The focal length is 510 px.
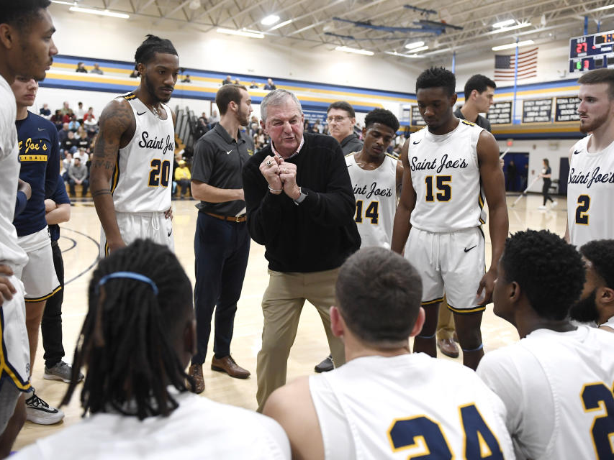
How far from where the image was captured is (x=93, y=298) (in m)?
1.13

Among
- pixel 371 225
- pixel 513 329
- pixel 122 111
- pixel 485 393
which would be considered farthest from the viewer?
pixel 513 329

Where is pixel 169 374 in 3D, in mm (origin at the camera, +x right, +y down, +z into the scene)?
(-296, 311, 1099)

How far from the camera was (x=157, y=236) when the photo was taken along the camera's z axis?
128 inches

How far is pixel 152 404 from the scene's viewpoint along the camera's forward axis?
43.3 inches

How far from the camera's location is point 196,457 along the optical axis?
39.7 inches

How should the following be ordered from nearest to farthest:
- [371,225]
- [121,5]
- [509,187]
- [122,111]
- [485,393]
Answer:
[485,393] → [122,111] → [371,225] → [121,5] → [509,187]

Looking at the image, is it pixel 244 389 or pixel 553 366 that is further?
pixel 244 389

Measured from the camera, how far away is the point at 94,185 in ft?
9.72

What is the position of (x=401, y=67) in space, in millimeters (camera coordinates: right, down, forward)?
(5361, -9224, 28903)

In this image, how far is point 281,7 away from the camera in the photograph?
21.1 meters

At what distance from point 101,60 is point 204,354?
20.0m

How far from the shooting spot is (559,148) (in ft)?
77.1

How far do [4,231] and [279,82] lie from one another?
2437cm

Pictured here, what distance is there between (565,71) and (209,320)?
961 inches

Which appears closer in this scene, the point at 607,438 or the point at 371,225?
the point at 607,438

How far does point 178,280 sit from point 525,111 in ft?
79.2

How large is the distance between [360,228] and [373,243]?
166 mm

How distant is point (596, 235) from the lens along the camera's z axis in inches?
128

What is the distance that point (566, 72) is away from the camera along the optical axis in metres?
23.0

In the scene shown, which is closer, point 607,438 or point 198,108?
point 607,438

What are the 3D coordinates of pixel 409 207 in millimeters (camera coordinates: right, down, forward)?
(720, -159, 3558)

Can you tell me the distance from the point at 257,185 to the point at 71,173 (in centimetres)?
1540
